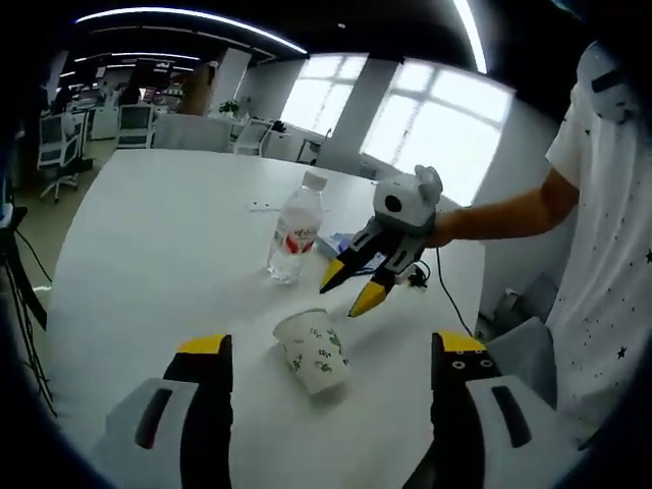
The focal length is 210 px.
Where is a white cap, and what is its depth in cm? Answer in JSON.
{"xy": [316, 182], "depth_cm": 26.9}
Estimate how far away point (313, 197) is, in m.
0.278
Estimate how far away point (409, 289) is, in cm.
46.8
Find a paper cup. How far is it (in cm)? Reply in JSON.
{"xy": [307, 335], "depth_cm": 19.2}
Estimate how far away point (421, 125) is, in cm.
236.5
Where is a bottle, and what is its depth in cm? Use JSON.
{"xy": [302, 213], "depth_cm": 27.9}
